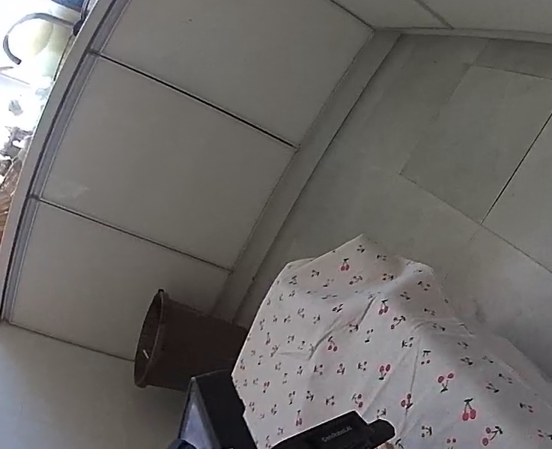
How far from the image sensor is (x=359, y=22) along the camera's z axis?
118.0cm

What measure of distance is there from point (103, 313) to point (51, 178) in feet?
1.41

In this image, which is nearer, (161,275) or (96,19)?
(96,19)

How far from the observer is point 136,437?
42.66 inches

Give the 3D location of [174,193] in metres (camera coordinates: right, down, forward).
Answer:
(-0.276, -0.091, 1.237)

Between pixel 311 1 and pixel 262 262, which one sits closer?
pixel 311 1

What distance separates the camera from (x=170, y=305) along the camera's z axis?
1147mm

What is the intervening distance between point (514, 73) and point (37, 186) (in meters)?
1.15

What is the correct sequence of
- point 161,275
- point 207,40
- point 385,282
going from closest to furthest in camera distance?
1. point 385,282
2. point 207,40
3. point 161,275

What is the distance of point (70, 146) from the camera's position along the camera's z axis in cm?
111.9

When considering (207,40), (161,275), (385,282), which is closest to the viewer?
(385,282)

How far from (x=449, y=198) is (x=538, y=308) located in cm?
30.0

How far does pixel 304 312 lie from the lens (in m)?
0.53

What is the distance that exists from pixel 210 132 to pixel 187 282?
1.434 ft

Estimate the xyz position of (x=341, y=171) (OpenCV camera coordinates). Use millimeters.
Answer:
(167, -140, 1195)

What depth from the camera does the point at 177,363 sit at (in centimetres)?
109.3

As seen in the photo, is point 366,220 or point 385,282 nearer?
point 385,282

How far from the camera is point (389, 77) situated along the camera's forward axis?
1.19 meters

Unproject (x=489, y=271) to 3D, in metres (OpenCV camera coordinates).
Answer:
(0.319, 0.065, 0.639)

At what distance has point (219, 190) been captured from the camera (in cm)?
126.6

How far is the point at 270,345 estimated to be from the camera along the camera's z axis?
57.8cm

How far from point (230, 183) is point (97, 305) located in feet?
1.72

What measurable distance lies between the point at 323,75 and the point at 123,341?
3.158ft
